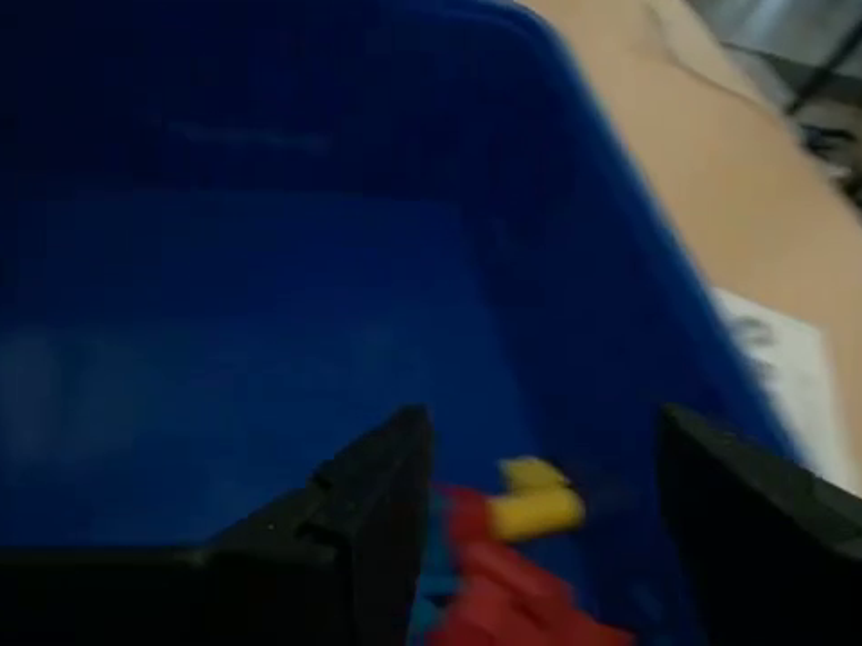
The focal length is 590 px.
Taking its longest dimension, the yellow block at pixel x=532, y=514 measures about 70 millimeters.
From the image, the width of the yellow block at pixel x=532, y=514 is estimated at 31 millimeters.
Of the blue bin at pixel x=284, y=218 and the yellow block at pixel x=532, y=514, the camera is closer to the yellow block.
Measured from the camera, the red block at pixel x=543, y=593 is 386 millimeters away.
The estimated distance from the yellow block at pixel x=532, y=514 to the red block at pixel x=543, y=593 is 52 millimeters.
